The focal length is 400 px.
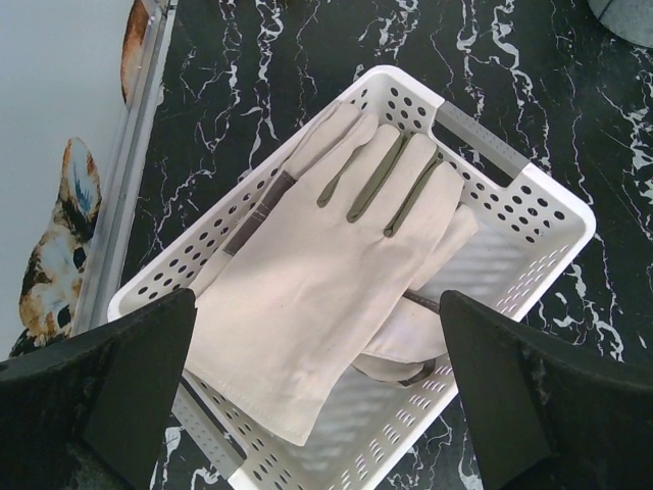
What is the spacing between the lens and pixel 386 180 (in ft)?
1.084

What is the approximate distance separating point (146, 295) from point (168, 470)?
0.146 metres

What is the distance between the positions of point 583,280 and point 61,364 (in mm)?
388

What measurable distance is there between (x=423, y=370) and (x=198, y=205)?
0.256m

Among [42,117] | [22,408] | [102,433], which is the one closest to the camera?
[22,408]

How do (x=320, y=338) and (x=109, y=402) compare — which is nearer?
(x=109, y=402)

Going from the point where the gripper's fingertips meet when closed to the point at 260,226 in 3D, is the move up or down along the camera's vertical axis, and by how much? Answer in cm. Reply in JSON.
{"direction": "up", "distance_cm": 3.5}

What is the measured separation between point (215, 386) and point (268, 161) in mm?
170

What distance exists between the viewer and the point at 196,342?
28.1cm

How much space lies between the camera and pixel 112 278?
15.52 inches

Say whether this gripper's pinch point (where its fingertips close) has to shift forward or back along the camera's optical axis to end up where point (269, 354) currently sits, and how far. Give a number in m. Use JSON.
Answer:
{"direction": "forward", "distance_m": 0.138}

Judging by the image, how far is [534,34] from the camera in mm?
430

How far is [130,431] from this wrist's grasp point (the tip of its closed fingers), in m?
0.073

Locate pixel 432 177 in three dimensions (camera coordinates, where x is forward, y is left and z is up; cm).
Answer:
(32.4, -9.2, 5.8)

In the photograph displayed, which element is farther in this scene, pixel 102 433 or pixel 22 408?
pixel 102 433

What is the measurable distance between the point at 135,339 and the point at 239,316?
0.630 ft

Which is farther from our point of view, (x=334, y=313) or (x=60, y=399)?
(x=334, y=313)

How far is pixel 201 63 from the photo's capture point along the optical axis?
1.470ft

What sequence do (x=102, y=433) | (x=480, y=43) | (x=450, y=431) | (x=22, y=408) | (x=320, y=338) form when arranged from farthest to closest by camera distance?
1. (x=480, y=43)
2. (x=450, y=431)
3. (x=320, y=338)
4. (x=102, y=433)
5. (x=22, y=408)

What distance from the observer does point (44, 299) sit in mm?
371

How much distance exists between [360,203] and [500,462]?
249mm

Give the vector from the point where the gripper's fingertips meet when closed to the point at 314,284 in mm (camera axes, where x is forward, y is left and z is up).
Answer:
(164, 2, -9)

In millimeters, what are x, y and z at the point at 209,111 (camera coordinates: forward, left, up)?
(426, 117, 146)

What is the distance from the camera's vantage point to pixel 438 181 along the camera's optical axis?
12.78 inches

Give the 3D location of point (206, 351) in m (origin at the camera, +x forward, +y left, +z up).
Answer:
(0.283, 0.079, -0.073)

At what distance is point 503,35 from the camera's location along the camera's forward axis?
432mm

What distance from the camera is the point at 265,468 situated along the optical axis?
27.1cm
